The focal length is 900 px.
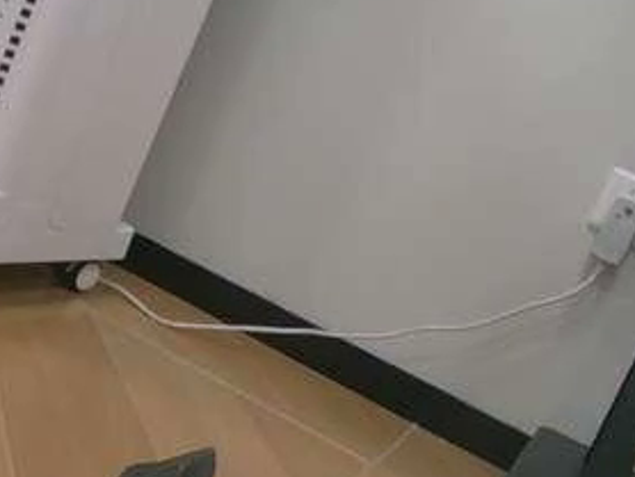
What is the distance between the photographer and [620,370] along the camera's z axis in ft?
3.783

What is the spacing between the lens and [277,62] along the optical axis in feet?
4.327

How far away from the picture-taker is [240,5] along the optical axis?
133.8 cm

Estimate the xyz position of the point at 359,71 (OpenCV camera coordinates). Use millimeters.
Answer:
(61, -235, 1277)

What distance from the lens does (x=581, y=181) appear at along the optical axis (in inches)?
46.14

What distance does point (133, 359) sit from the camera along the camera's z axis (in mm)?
1036

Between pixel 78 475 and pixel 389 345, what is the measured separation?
2.011 feet

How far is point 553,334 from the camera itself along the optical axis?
1183mm

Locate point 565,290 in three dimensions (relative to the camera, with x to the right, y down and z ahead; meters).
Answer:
(0.331, 0.071, 1.175)

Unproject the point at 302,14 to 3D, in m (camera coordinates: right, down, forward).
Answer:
(-0.020, -0.322, 1.305)

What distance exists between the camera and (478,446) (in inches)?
47.60

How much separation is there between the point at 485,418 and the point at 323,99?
0.506 metres

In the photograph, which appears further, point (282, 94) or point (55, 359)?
point (282, 94)

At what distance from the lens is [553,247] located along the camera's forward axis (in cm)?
118.4

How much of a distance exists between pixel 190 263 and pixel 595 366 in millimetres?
603

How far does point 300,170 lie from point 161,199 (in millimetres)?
229

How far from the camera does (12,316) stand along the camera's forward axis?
1.005 meters

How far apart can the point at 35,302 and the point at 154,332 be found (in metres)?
0.153

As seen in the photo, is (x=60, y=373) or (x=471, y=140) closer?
(x=60, y=373)

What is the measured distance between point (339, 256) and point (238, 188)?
185 mm

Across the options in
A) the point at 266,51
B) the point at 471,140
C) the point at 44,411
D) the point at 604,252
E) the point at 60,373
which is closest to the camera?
the point at 44,411

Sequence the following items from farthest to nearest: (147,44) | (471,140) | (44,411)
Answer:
1. (471,140)
2. (147,44)
3. (44,411)
